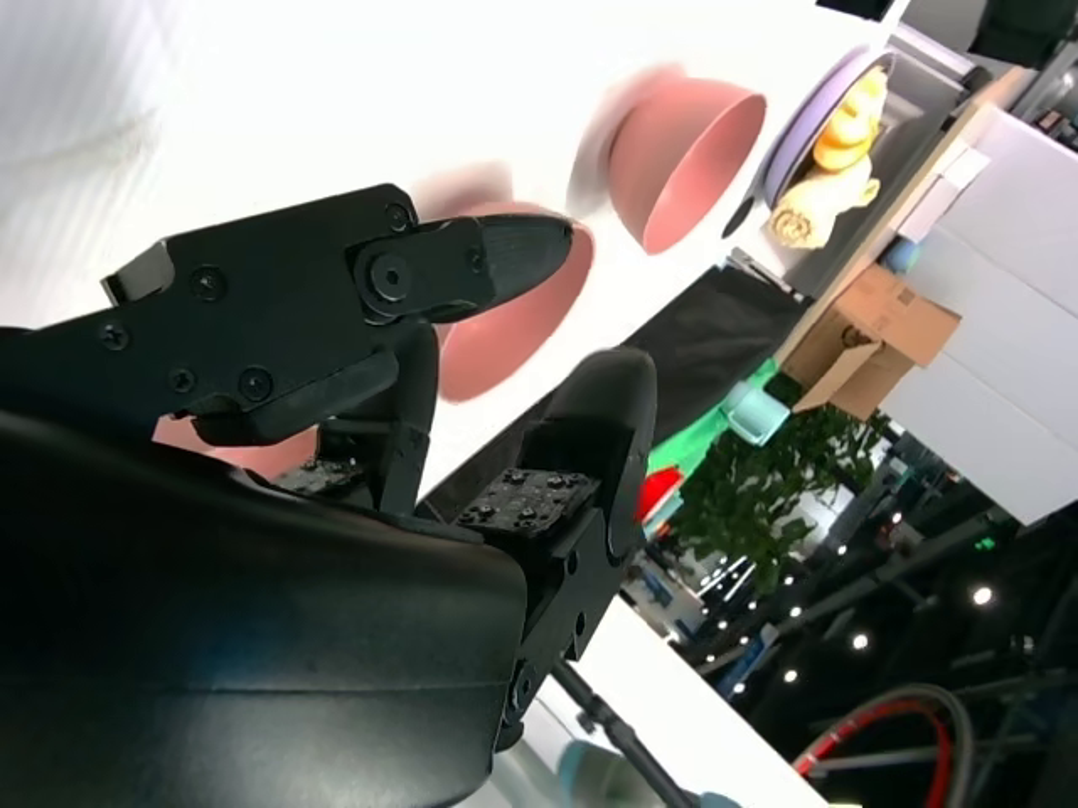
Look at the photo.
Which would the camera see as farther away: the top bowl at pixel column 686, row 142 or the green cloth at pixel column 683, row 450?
the green cloth
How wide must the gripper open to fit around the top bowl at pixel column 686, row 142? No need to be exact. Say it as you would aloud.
four inches
